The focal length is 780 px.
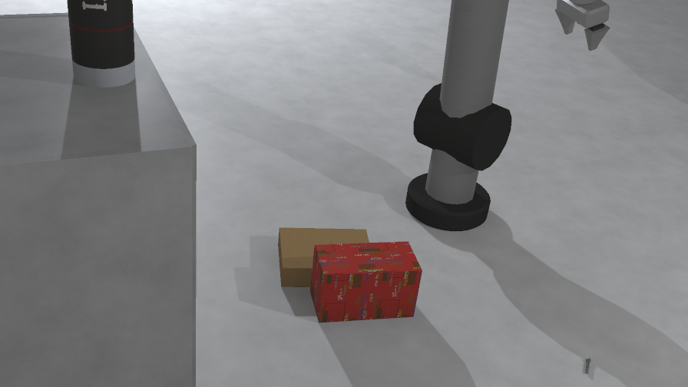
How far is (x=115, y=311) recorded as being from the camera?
0.56m

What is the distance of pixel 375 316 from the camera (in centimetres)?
102.3

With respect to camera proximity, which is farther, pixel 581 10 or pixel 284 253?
pixel 581 10

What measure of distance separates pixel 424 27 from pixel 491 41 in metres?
1.02

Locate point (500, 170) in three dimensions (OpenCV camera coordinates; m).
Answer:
(0.285, -0.041, 1.420)

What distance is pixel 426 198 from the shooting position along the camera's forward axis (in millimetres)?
1239

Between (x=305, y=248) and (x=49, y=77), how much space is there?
1.814 feet

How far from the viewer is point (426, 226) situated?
123.5 cm

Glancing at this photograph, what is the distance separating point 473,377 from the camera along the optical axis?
95.1 cm

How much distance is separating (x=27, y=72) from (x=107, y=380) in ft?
0.80

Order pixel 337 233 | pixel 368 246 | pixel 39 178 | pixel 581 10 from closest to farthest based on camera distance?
pixel 39 178
pixel 368 246
pixel 337 233
pixel 581 10

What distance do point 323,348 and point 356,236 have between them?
213 millimetres

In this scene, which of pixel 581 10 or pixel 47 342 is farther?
pixel 581 10

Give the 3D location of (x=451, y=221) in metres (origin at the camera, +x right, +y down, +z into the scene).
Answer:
(0.167, 0.044, 1.215)

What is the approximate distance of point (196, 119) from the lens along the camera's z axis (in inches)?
58.10

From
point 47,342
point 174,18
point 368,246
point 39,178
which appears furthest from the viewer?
point 174,18

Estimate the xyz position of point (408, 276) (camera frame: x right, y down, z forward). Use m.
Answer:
(0.083, 0.106, 0.998)

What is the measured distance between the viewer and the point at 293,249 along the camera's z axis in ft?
3.57

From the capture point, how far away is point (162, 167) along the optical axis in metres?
0.52

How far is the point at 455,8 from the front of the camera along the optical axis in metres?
1.08

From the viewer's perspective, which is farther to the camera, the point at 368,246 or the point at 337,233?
the point at 337,233

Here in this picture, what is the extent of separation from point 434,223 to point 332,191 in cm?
18.5

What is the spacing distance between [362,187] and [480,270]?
10.67 inches
